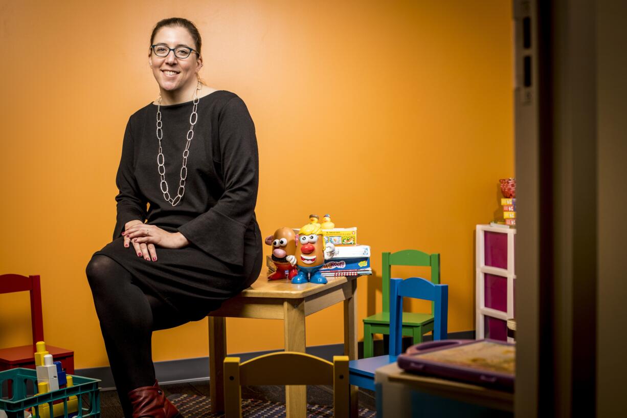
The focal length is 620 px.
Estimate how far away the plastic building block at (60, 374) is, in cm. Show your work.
Edges: (58, 361), (64, 387)
Physical span ~ 8.6 cm
Span in pixels = sqrt((64 - 58)**2 + (387 - 361)**2) = 27 px
Depth = focal length * physical span / span in pixels = 620 * 8.6 / 27 = 197.5 cm
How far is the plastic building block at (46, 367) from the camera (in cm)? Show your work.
Edges: (46, 354), (46, 379)
Physical span ~ 7.7 cm
Span in pixels = 379 - 354 = 25 px
Depth = focal length * physical span / span in pixels = 620 * 7.7 / 25 = 191.0 cm
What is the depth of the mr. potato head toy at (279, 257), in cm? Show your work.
Edges: (280, 228), (282, 279)
Physical span ~ 19.7 cm
Span in pixels = sqrt((282 - 280)**2 + (279 - 228)**2) = 51 px
Depth = focal length * physical span / span in pixels = 620 * 19.7 / 51 = 239.5 cm
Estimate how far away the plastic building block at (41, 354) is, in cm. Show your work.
Edges: (41, 341), (41, 365)
Physical span ~ 7.8 cm
Span in pixels = 365 - 341 = 24 px
Depth = focal length * physical span / span in pixels = 620 * 7.8 / 24 = 201.5 cm
